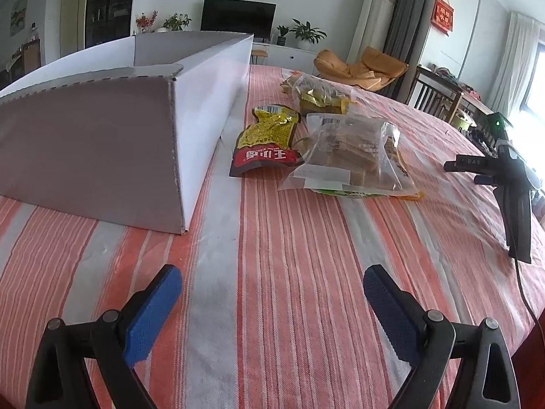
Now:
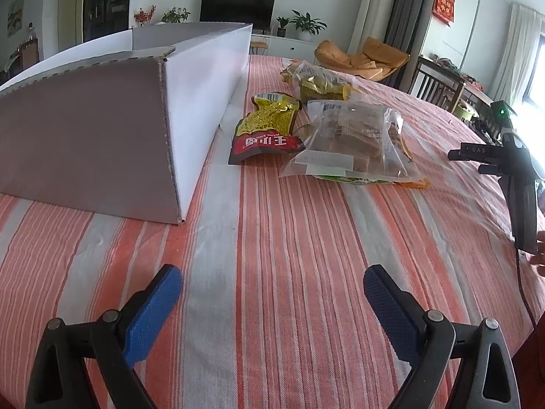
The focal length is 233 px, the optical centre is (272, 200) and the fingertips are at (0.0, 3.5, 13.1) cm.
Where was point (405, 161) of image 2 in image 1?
[401, 175]
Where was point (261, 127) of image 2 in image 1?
[261, 141]
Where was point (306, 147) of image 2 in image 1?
[305, 161]
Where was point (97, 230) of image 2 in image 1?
[102, 238]
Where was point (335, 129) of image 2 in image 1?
[333, 143]
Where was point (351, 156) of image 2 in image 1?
[348, 170]
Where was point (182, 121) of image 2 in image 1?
[188, 137]
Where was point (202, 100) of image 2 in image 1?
[205, 114]
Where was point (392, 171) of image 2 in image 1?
[388, 184]
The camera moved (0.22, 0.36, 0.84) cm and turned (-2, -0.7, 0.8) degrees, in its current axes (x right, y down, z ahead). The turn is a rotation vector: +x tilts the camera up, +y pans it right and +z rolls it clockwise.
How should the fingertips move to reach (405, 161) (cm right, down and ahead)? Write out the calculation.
Same point in image 1: (401, 175)
Lens distortion: too large to triangulate
Depth: about 22.4 cm
Right of the camera: about 14.8 cm
Down from the camera: about -4.3 cm
Offset = (right, down, depth) - fingertips = (14.8, -4.3, 22.4) - (0.0, 3.5, 13.1) = (14.8, -7.8, 9.3) cm
Between the fingers? no
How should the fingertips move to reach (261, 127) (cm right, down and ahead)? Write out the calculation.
Same point in image 1: (261, 141)
Lens distortion: small
With the camera's turn undone = (261, 141) rotated by (2, 0.7, -0.8) degrees = (263, 132)
Disparity in y = 132 - 127 = 5 px, too small to triangulate
Depth: about 24.7 cm
Right of the camera: about -1.2 cm
Down from the camera: about -8.0 cm
Offset = (right, down, depth) - fingertips = (-1.2, -8.0, 24.7) - (0.0, 3.5, 13.1) = (-1.2, -11.5, 11.6) cm
Between the fingers? no
